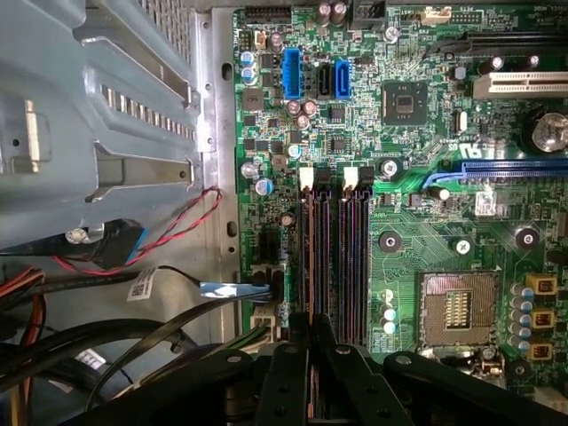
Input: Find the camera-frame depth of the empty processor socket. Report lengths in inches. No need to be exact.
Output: I'd estimate 8 inches.
